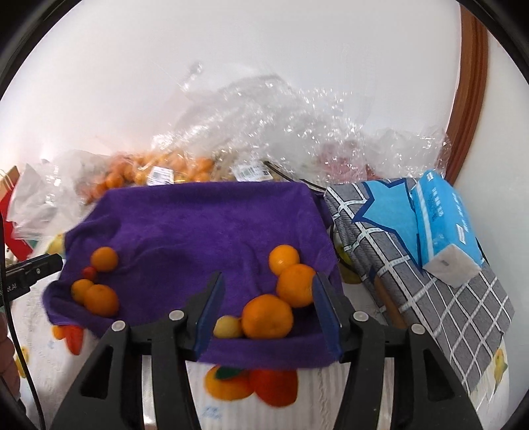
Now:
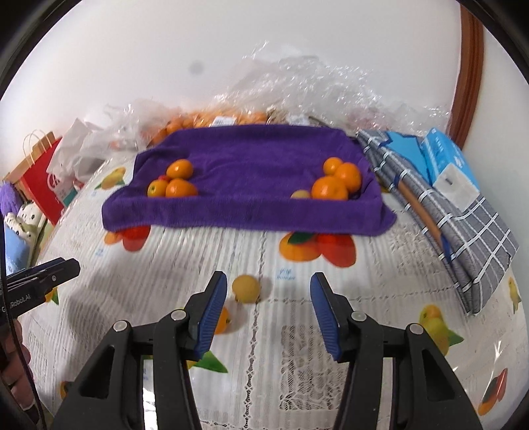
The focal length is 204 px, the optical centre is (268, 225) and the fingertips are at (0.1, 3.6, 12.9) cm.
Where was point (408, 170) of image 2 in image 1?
[390, 265]
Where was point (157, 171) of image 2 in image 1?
[85, 257]
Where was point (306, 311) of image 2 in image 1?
out of view
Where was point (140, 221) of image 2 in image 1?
[74, 322]
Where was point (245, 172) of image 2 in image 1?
[175, 263]
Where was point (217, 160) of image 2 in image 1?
[146, 240]
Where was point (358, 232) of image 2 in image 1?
[303, 366]
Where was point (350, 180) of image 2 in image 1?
[299, 295]
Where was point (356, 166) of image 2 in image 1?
[311, 270]
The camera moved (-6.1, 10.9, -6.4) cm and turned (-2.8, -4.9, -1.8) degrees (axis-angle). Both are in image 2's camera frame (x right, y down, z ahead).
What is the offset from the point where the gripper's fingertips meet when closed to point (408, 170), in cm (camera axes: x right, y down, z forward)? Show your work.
Match in image 1: (390, 265)
Lens distortion: too large to triangulate
Estimated depth ≈ 22.5 cm
Right of the camera ≈ 19.2 cm
Down from the camera ≈ -7.5 cm
From the fingertips = (right, down, depth) − fingertips = (19.2, -7.5, 22.5) − (0.1, 3.6, 12.9) = (19.1, -11.1, 9.6) cm
Between the fingers? no
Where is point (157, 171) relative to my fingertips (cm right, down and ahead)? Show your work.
Match in image 1: (85, 257)
Lens distortion: too large to triangulate
Estimated depth ≈ 27.5 cm
Right of the camera ≈ -17.2 cm
Down from the camera ≈ -8.3 cm
From the fingertips = (right, down, depth) − fingertips = (-17.2, -8.3, 27.5) − (0.1, 3.6, 12.9) = (-17.3, -11.9, 14.6) cm
Between the fingers? no
